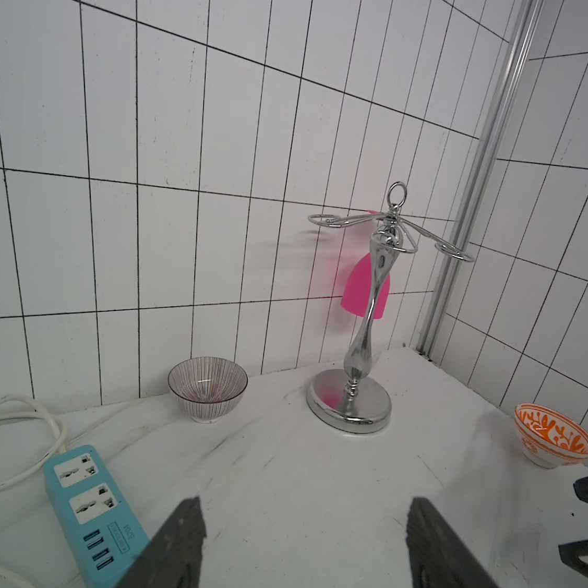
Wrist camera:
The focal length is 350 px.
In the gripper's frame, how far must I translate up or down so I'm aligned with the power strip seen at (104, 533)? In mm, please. 214 millimetres down
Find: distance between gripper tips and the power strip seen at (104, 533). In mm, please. 304 millimetres
